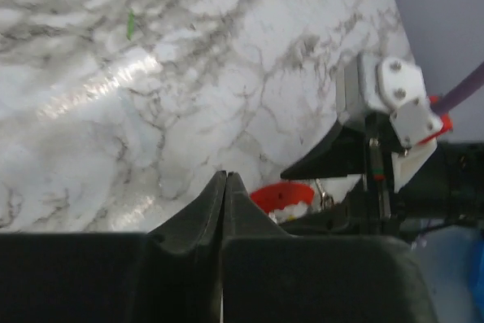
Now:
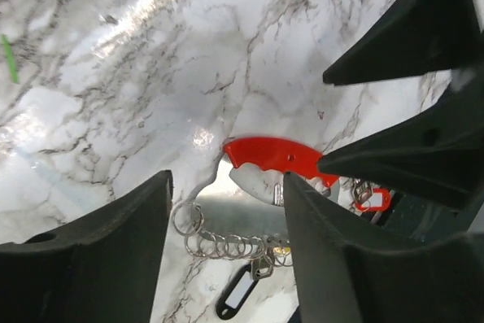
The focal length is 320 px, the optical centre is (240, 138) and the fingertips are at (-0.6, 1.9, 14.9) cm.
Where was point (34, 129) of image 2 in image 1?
[129, 73]
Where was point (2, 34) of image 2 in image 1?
[130, 8]
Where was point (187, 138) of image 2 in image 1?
[219, 122]
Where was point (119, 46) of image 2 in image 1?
[192, 44]
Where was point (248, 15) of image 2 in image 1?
[268, 58]
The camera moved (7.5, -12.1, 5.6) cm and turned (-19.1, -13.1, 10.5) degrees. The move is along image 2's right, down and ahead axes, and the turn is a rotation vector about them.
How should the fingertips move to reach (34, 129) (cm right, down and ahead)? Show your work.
In image 1: (129, 73)
Lens distortion: small
With the camera's turn undone = (129, 73) rotated by (19.1, 13.1, -10.5) degrees = (177, -26)
Shift in y = -26 − 129 = -155 px
Pixels from centre = -26 − 138 = -164 px
Depth = (focal length × move down − pixels from centre × move ahead) ÷ shift = (320 × (-12.1) − (-164) × 5.6) ÷ (-155) = (-3872 − (-918.4)) ÷ (-155) = -2953.6 ÷ (-155) = 19.1 cm
Right of the camera ≈ -12.5 cm
Down from the camera ≈ -0.6 cm
From the fingertips = (right, down, depth) − fingertips = (-12.5, -0.6, 19.1) − (-0.6, 1.9, 14.9) = (-11.9, -2.5, 4.2) cm
Between the fingers? no
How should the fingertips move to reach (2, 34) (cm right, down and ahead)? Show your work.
In image 1: (130, 8)
Lens distortion: small
With the camera's turn undone = (130, 8) rotated by (19.1, 13.1, -10.5) degrees = (158, -106)
Shift in x = 158 − 2 = 156 px
Pixels from centre = 158 − 240 = -82 px
Depth = (focal length × move right − pixels from centre × move ahead) ÷ shift = (320 × 7.5 − (-82) × 5.6) ÷ 156 = (2400 − (-459.2)) ÷ 156 = 2859.2 ÷ 156 = 18.3 cm
Right of the camera ≈ -13.9 cm
Down from the camera ≈ -6.1 cm
From the fingertips = (right, down, depth) − fingertips = (-13.9, -6.1, 18.3) − (-0.6, 1.9, 14.9) = (-13.3, -8.0, 3.4) cm
Between the fingers? no
